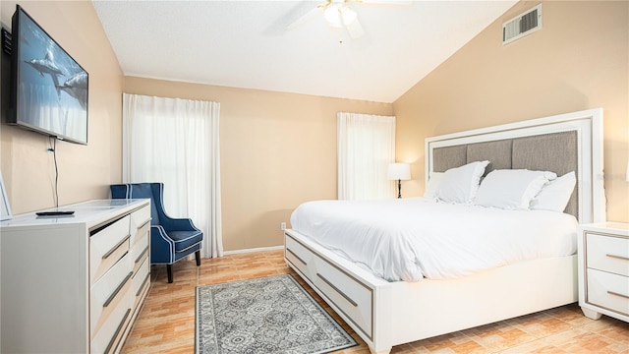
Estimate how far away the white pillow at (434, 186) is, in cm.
389.3
